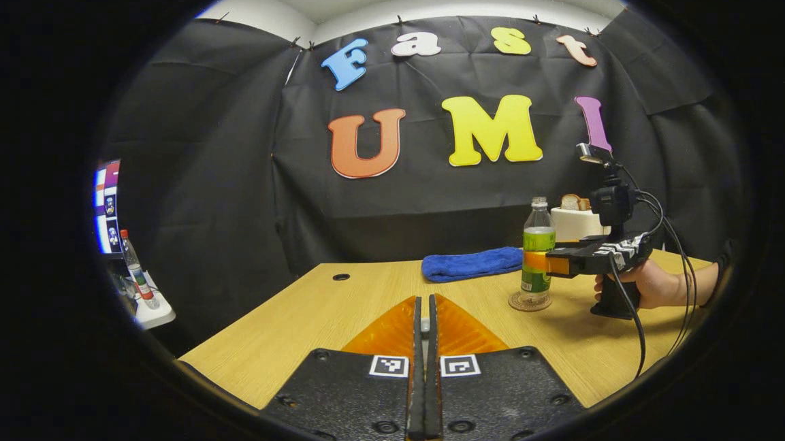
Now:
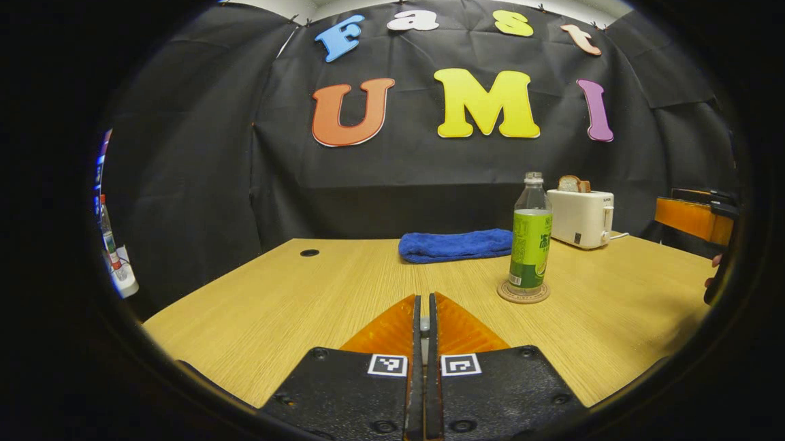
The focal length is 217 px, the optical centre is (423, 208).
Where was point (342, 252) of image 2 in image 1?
[371, 275]
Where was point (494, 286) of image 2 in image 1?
[506, 299]
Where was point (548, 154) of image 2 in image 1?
[551, 174]
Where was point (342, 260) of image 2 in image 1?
[371, 282]
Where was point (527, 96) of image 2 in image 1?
[530, 120]
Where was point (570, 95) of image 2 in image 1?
[569, 113]
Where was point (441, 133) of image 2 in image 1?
[452, 162]
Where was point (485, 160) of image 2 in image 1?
[494, 185]
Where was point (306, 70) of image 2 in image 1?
[317, 99]
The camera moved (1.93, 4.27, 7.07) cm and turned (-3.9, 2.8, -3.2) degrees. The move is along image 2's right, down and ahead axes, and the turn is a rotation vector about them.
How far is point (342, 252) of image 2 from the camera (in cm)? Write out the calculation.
In image 1: (371, 275)
Lens distortion: too large to triangulate
Estimated depth ≈ 51.9 cm
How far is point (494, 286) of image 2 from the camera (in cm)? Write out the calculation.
In image 1: (506, 299)
Lens distortion: too large to triangulate
Estimated depth ≈ 32.3 cm
